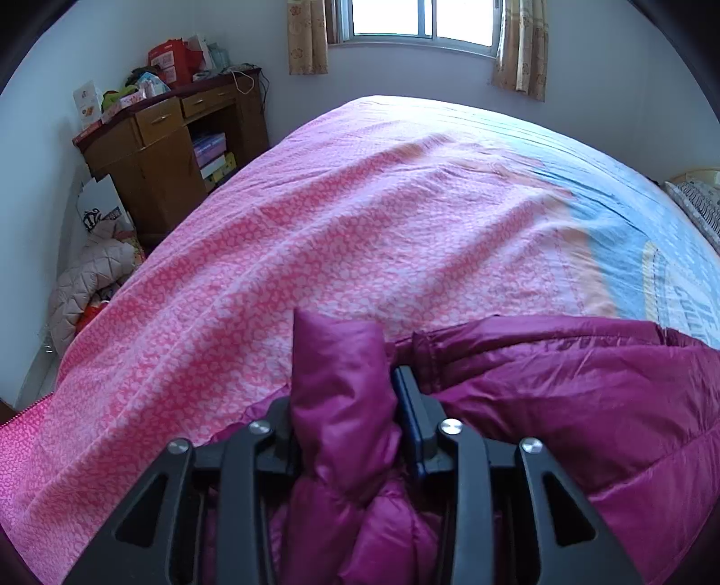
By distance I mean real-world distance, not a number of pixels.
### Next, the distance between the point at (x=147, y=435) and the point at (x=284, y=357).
The straight-line distance between the point at (x=147, y=435) and the point at (x=284, y=357) is 82 mm.

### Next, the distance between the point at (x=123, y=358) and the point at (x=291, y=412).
The straight-line distance between the point at (x=123, y=358) and the point at (x=291, y=412) is 122 mm.

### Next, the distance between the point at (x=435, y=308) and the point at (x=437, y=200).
The straight-line distance between the point at (x=435, y=308) and the point at (x=437, y=200) is 114 mm.

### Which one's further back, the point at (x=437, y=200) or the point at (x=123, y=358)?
Measured from the camera, the farther of the point at (x=437, y=200) and the point at (x=123, y=358) is the point at (x=437, y=200).

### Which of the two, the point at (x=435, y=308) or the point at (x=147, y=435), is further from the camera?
Ranking the point at (x=435, y=308) and the point at (x=147, y=435) by depth, the farther comes out as the point at (x=435, y=308).

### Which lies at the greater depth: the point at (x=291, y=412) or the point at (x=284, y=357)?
Of the point at (x=291, y=412) and the point at (x=284, y=357), the more remote from the camera is the point at (x=284, y=357).

